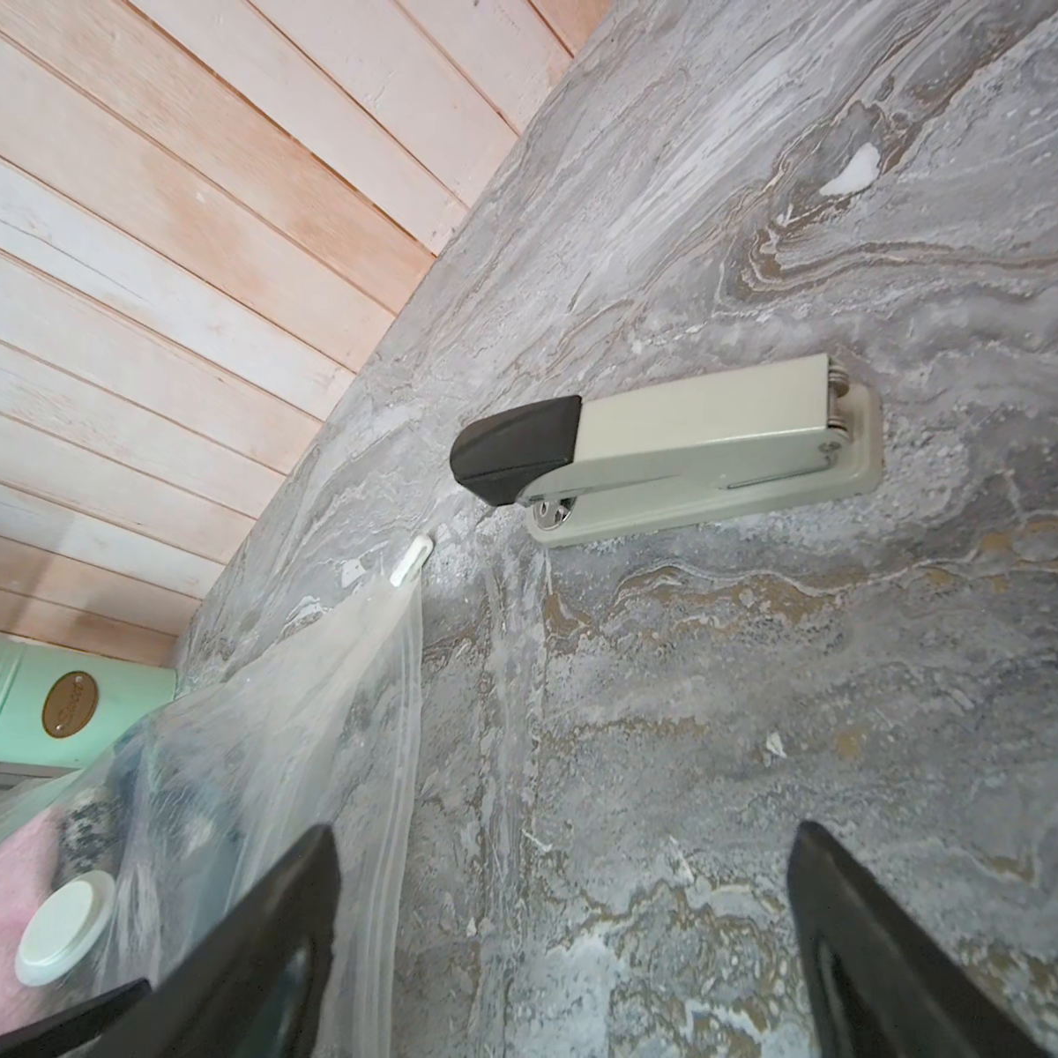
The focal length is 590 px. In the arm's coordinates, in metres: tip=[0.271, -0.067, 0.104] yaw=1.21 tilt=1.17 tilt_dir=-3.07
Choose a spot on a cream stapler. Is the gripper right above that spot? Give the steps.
Cream stapler: pixel (757, 438)
Going straight down, the gripper lands at: (827, 875)
Gap right in the picture ~ 0.015 m (measured parallel to the ground, though from here the point appears left of the landing spot)
Gap up in the picture ~ 0.105 m
Picture right, in the arm's axes = (cos(yaw), sin(yaw)) = (cos(1.21), sin(1.21)) = (0.353, 0.936)
Picture up, in the arm's axes = (-sin(yaw), cos(yaw)) = (-0.936, 0.353)
Move = gap right * picture right + gap up * picture up = 0.015 * (0.353, 0.936) + 0.105 * (-0.936, 0.353) = (-0.093, 0.051) m
Target = tip + move = (0.271, -0.067) + (-0.093, 0.051) = (0.178, -0.016) m
Length of the move = sqrt((-0.093)**2 + 0.051**2) = 0.106 m
Lined up (within 0.02 m)? 0.106 >= 0.02, so no
